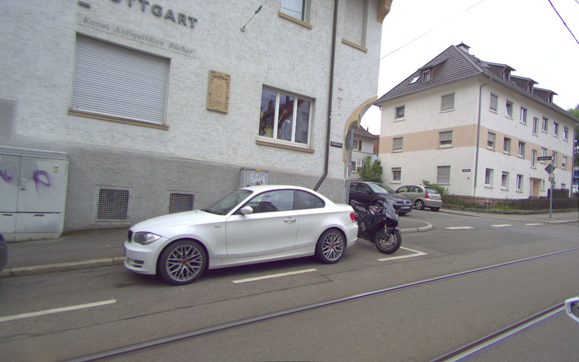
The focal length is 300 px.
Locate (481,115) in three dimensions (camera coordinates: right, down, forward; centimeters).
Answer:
(1478, -505, 2311)

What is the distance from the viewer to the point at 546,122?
29.2 meters

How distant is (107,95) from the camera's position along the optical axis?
7.16 meters

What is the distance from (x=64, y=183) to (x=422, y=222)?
10.5 metres

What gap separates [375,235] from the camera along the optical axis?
21.9 ft

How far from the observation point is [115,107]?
7243 millimetres

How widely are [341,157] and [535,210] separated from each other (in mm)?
16265

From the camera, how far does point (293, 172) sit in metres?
9.67

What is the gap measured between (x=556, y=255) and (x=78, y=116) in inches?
439

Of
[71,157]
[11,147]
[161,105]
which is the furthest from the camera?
[161,105]

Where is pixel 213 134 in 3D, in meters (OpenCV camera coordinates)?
(-2.21, -1.33, 8.36)

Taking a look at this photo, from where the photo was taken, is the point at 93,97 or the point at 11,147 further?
the point at 93,97

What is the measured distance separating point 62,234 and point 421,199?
1716 cm

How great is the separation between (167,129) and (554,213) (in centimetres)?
2138

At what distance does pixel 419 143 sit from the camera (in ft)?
86.3

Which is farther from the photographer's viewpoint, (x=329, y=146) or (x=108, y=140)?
(x=329, y=146)

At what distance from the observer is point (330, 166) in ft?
34.6

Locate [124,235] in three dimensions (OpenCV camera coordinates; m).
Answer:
(-3.68, 1.11, 6.51)

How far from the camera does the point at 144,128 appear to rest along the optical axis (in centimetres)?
745

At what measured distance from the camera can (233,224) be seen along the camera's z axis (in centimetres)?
463

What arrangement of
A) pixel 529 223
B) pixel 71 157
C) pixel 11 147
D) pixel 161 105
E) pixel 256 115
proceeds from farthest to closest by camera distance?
pixel 529 223 > pixel 256 115 > pixel 161 105 > pixel 71 157 > pixel 11 147

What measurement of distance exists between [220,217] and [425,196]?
1615 cm

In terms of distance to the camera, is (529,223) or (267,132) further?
(529,223)
